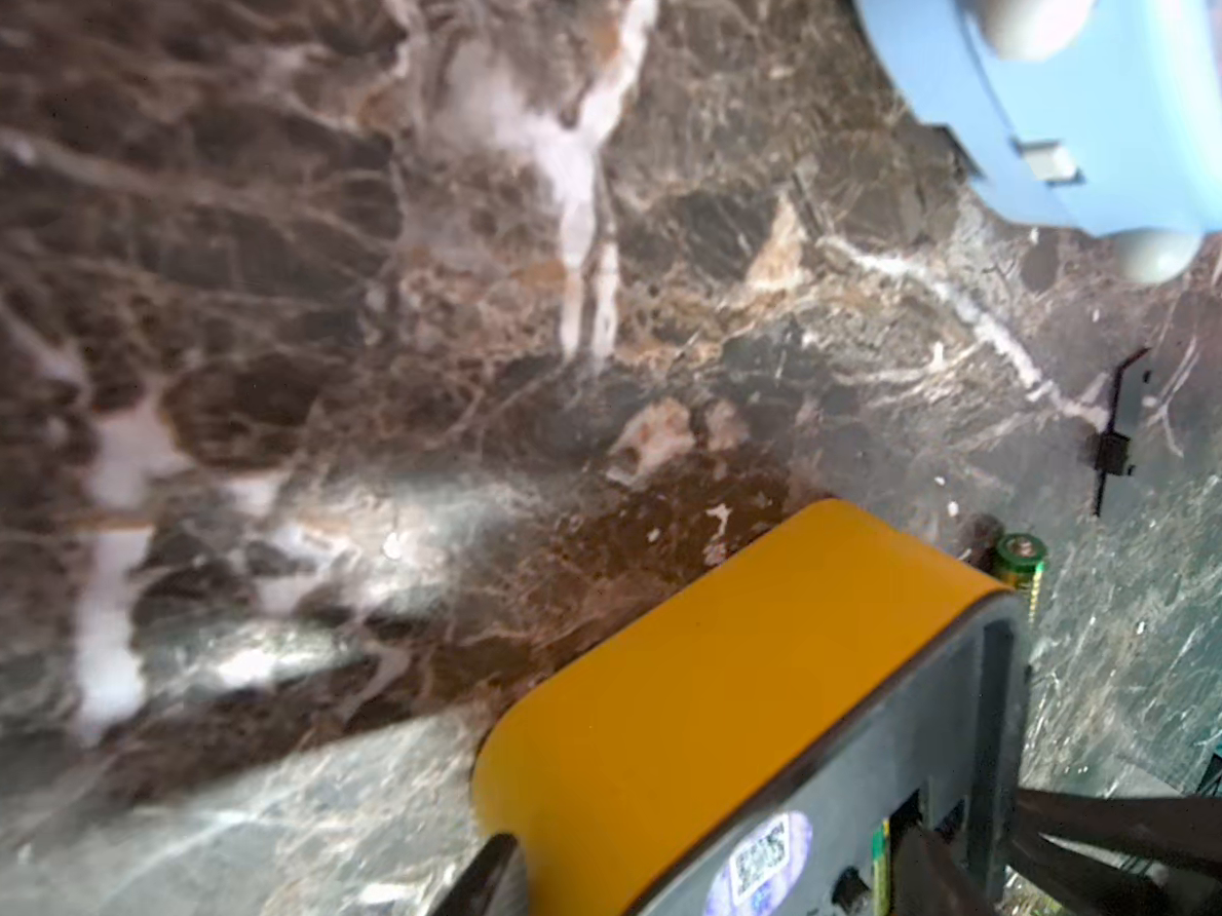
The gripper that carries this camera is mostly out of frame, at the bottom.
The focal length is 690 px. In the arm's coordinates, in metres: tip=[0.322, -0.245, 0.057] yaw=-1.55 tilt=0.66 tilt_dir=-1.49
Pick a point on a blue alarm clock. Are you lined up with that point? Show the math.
Blue alarm clock: at (1111, 26)
Going straight down, the gripper lands at: (702, 862)
Offset right in the picture ~ 0.049 m
Offset up in the picture ~ 0.096 m
Picture right, in the arm's axes = (cos(yaw), sin(yaw)) = (cos(-1.55), sin(-1.55)) = (0.021, -1.000)
Picture up, in the arm's axes = (-sin(yaw), cos(yaw)) = (1.000, 0.021)
Move = offset right * picture right + offset up * picture up = 0.049 * (0.021, -1.000) + 0.096 * (1.000, 0.021) = (0.097, -0.047) m
Goal = tip + move = (0.322, -0.245) + (0.097, -0.047) = (0.419, -0.292) m
Distance to move = sqrt(0.097**2 + (-0.047)**2) = 0.108 m
Lined up (within 0.02 m)? 0.108 >= 0.02, so no
